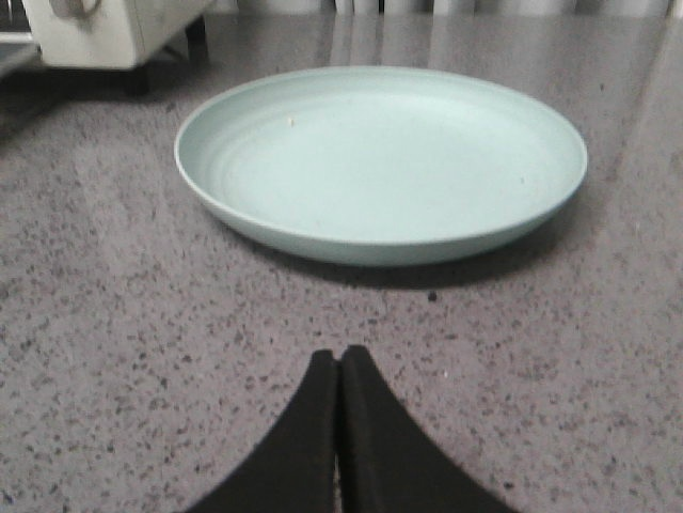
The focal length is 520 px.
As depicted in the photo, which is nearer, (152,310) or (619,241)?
(152,310)

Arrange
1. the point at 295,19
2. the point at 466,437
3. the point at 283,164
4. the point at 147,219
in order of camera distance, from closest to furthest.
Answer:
the point at 466,437 → the point at 147,219 → the point at 283,164 → the point at 295,19

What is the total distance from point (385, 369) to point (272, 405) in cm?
3.9

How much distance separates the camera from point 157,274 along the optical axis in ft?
0.703

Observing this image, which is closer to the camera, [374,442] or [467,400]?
[374,442]

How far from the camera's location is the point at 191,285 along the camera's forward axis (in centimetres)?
20.9

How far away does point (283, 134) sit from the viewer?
31.2 cm

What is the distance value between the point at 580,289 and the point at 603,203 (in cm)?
7.4

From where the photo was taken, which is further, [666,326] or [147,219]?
[147,219]

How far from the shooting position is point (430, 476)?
6.8 cm

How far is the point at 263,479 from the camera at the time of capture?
68 millimetres

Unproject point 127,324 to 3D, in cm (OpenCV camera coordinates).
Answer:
(-7.9, 2.9, 19.1)

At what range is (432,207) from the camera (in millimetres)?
250

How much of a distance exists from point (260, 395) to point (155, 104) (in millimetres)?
269

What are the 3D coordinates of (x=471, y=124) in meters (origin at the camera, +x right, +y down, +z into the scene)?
(0.076, -0.073, 0.318)

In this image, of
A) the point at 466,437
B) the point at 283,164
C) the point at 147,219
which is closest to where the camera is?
the point at 466,437

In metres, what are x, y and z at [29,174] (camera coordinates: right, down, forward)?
(-0.169, -0.038, 0.282)

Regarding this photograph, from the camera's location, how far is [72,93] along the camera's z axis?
14.97 inches

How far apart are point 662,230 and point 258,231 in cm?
18.2

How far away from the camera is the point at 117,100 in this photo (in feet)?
1.214

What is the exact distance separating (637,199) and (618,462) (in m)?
0.159

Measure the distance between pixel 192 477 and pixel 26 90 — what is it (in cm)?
35.3

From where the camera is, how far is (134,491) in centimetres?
14.0
